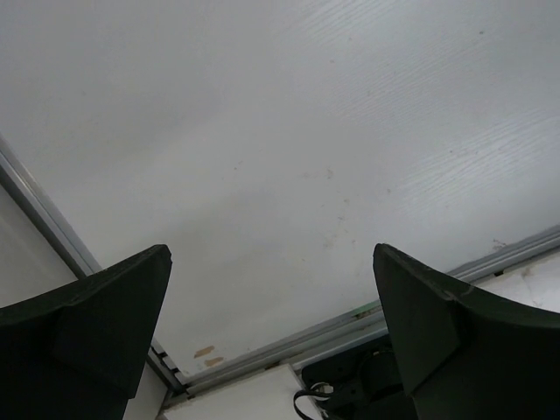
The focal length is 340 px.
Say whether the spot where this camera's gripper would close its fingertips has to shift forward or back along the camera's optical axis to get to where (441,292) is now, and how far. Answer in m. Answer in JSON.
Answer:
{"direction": "back", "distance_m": 0.060}

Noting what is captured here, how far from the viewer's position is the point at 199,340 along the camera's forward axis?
42.2 cm

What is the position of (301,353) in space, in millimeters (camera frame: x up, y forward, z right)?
(-172, 426, 24)

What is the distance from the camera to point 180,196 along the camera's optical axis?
36.2 centimetres

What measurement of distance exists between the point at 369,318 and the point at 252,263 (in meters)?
0.155

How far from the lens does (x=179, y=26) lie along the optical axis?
30.9 centimetres

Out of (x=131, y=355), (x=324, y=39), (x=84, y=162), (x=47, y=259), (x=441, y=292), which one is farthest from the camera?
(x=47, y=259)

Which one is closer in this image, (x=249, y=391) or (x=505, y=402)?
(x=505, y=402)

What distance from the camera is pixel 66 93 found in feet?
1.088

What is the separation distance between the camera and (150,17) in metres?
0.307

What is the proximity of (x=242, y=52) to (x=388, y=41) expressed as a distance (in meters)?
0.134

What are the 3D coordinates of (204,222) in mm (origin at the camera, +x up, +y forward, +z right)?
(-8, 371, -85)

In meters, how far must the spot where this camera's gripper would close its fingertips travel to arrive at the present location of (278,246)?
0.229

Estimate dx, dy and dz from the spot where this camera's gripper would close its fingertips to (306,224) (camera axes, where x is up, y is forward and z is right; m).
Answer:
(0.006, 0.219, 0.032)

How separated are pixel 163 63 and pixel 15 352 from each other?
31.1cm

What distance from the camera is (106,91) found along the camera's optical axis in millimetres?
330

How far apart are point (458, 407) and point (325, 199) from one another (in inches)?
11.22

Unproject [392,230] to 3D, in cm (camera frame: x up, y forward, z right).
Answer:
(-1.7, 36.7, 11.8)

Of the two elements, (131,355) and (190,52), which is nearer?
(131,355)

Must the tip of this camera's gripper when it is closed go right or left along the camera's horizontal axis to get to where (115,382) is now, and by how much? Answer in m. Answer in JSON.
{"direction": "left", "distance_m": 0.045}

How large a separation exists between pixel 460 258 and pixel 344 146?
7.15 inches

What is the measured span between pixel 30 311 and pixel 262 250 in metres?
0.303

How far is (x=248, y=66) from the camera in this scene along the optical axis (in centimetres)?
31.8

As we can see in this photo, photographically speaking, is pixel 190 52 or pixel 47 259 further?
pixel 47 259

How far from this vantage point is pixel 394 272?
12.5 centimetres

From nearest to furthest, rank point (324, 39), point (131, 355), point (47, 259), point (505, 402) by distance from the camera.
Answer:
point (505, 402) → point (131, 355) → point (324, 39) → point (47, 259)

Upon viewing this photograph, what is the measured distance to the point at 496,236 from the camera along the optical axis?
0.366 m
